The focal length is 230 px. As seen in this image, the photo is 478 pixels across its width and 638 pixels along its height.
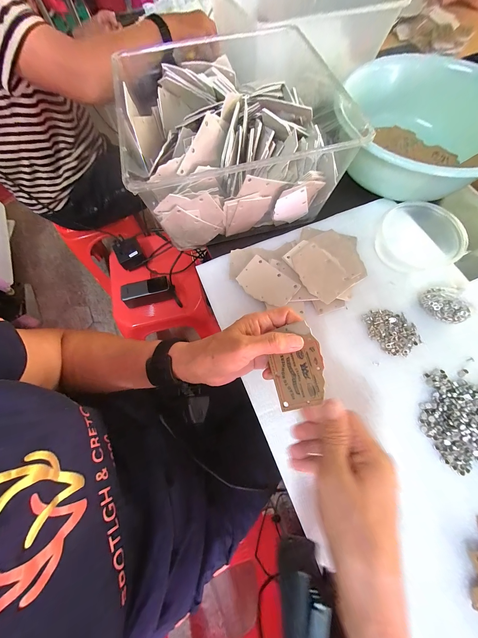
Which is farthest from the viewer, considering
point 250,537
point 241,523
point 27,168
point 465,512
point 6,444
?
point 250,537

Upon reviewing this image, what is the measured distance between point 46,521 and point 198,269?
0.321 metres

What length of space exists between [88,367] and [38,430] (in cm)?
10.8

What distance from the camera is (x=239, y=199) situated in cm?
30.5

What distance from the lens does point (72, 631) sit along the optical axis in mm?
144

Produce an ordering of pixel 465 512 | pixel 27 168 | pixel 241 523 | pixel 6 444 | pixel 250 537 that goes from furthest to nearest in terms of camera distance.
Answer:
1. pixel 250 537
2. pixel 27 168
3. pixel 241 523
4. pixel 465 512
5. pixel 6 444

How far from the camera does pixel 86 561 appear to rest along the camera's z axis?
0.170 m

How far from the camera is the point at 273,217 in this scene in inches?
14.30

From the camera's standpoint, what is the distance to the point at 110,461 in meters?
0.229

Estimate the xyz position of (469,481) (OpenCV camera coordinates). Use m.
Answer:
(0.261, 0.183, 0.261)

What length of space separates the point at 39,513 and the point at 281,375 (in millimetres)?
216

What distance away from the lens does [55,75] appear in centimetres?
40.6

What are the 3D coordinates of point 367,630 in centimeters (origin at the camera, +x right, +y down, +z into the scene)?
(7.5, 18.1, 13.5)

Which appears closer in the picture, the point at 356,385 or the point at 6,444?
the point at 6,444

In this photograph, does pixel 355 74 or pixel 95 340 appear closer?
pixel 95 340

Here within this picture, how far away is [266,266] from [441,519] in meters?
0.357

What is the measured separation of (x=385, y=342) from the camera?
313mm

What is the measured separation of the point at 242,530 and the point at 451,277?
49.0 cm

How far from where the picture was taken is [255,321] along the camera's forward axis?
243mm

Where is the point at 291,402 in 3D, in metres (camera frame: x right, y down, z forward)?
(0.054, 0.085, 0.232)

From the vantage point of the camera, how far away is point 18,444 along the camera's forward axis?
0.162 meters

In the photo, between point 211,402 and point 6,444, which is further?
point 211,402

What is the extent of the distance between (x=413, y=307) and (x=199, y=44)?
540 millimetres
